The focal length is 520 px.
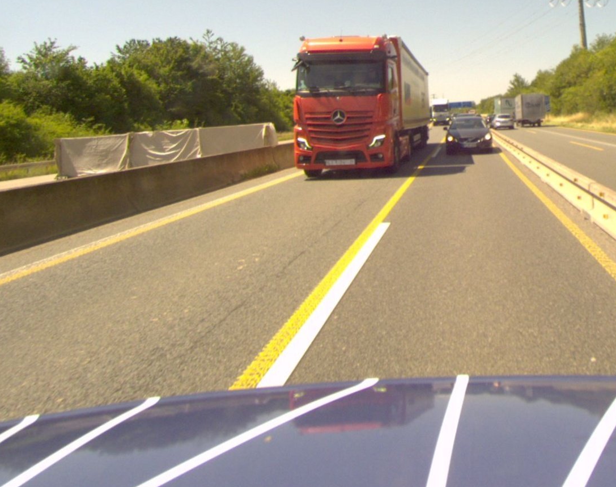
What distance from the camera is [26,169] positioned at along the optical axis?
3367 cm

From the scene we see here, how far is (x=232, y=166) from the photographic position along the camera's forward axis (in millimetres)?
14604

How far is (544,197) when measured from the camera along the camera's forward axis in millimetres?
9188

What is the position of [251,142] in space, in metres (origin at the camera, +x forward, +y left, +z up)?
(26.85, 2.63, 4.96)

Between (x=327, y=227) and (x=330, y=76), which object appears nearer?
(x=327, y=227)

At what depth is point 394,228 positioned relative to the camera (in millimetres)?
7839

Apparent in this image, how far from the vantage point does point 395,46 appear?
1424 cm

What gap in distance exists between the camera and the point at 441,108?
71.5m

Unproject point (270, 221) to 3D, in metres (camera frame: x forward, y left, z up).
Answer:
(9.39, 0.55, 0.39)

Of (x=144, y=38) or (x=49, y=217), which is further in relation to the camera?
(x=144, y=38)

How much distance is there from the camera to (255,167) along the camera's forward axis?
16.0 meters

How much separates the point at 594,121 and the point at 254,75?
162 ft

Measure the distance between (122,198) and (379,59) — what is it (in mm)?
6362

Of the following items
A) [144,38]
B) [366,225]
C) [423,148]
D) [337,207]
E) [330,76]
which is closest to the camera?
[366,225]

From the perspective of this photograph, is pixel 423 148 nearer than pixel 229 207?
No

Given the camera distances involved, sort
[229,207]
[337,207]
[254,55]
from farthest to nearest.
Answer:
[254,55] > [229,207] > [337,207]

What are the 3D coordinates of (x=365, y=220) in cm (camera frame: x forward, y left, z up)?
(870, -95, 34)

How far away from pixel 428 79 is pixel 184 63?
42148mm

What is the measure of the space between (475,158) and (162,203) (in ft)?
34.9

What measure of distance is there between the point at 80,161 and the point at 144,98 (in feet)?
94.0

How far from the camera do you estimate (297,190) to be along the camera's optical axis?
12949 mm

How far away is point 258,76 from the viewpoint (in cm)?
7840

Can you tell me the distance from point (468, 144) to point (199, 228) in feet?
41.4
